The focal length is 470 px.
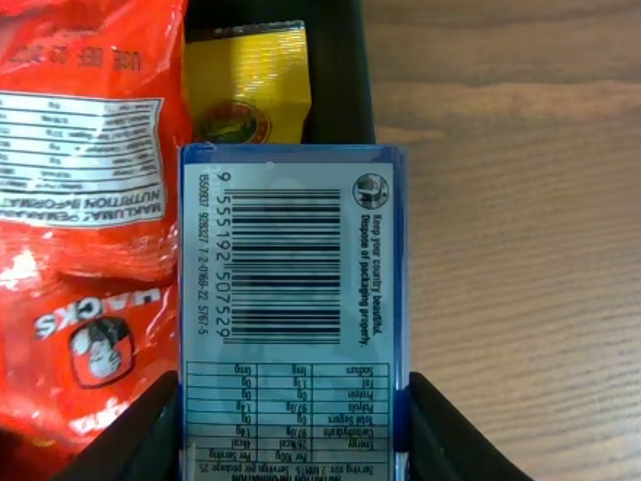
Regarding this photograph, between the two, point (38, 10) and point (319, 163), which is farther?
point (38, 10)

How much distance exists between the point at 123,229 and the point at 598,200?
0.683 ft

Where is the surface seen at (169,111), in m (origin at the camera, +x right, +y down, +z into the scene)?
(-0.038, -0.032, 0.115)

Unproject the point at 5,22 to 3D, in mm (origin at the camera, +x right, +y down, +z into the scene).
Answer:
(-72, -50, 102)

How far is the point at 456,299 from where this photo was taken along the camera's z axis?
0.21 m

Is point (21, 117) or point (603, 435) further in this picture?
point (603, 435)

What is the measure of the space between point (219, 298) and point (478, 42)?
0.610ft

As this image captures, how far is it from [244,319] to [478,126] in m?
0.17

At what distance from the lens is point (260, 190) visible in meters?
0.08

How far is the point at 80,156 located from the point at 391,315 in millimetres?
79

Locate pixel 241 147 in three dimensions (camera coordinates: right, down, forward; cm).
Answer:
(-1.3, -1.5, 7.6)

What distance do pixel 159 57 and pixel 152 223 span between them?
4.0 centimetres

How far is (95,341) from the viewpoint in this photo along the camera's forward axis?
0.387ft

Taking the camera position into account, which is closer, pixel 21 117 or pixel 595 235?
pixel 21 117

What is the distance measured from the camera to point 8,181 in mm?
102

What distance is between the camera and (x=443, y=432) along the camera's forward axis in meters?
0.07

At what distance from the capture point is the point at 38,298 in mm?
116

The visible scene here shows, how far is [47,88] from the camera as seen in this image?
10.1cm

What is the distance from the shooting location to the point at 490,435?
0.697 ft

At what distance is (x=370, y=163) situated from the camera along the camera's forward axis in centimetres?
7.8

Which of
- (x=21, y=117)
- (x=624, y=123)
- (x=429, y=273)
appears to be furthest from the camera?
(x=624, y=123)

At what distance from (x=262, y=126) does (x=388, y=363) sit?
0.11 metres

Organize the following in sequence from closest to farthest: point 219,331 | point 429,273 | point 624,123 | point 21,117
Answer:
1. point 219,331
2. point 21,117
3. point 429,273
4. point 624,123
